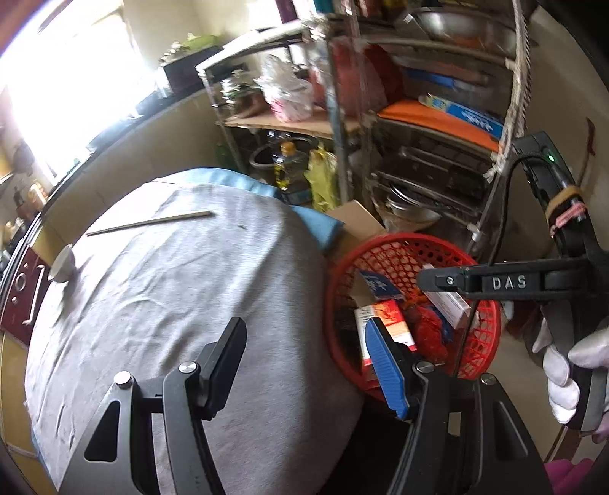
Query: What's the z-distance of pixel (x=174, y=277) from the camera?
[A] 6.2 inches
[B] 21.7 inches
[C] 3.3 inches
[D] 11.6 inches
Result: D
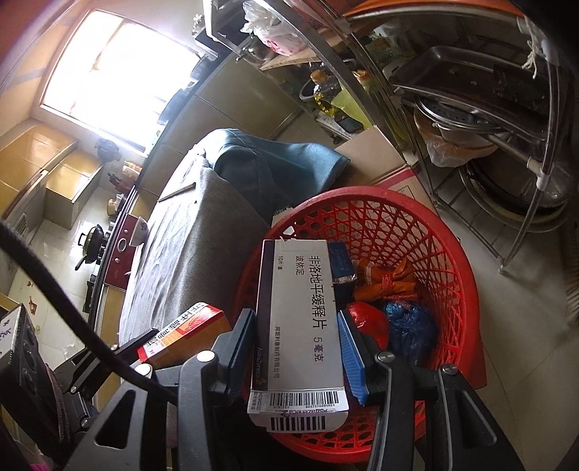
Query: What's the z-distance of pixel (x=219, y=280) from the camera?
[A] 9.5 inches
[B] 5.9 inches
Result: A
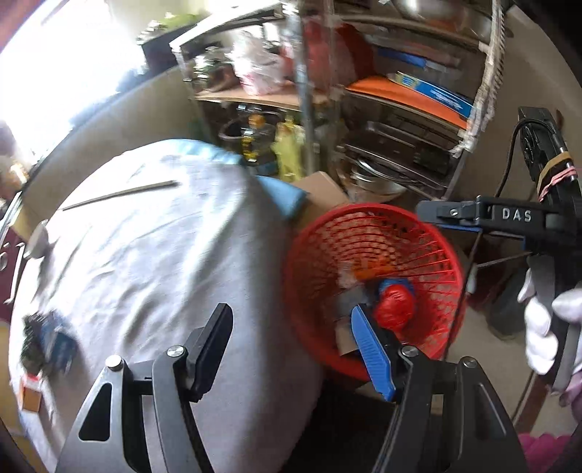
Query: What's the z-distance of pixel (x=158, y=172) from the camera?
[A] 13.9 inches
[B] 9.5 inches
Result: A
